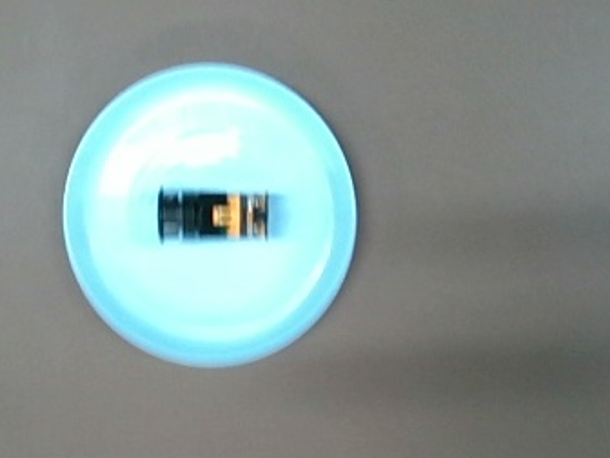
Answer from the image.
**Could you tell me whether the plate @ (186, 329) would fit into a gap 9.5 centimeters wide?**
nope

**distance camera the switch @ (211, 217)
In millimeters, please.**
~421 millimeters

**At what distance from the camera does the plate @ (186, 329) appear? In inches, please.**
~18.3 inches

